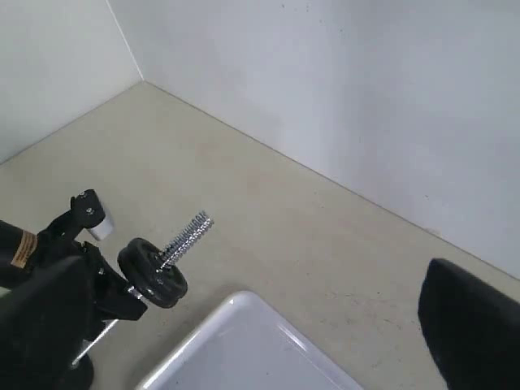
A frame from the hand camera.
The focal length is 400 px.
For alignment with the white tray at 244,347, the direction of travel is left.
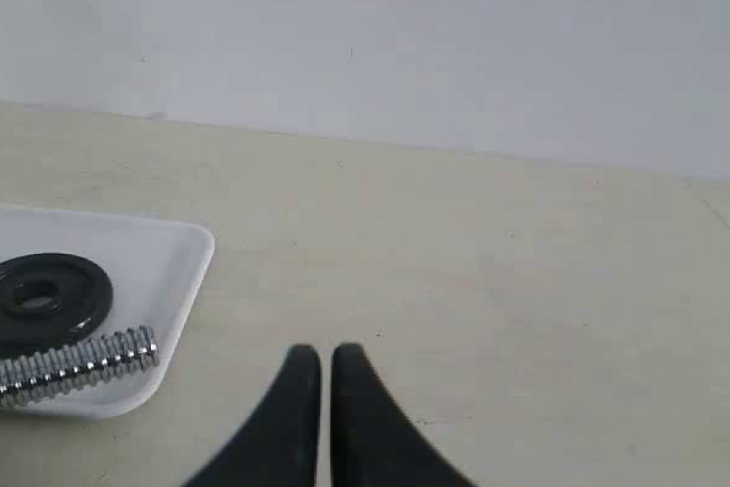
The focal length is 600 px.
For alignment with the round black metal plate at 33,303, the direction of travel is left.
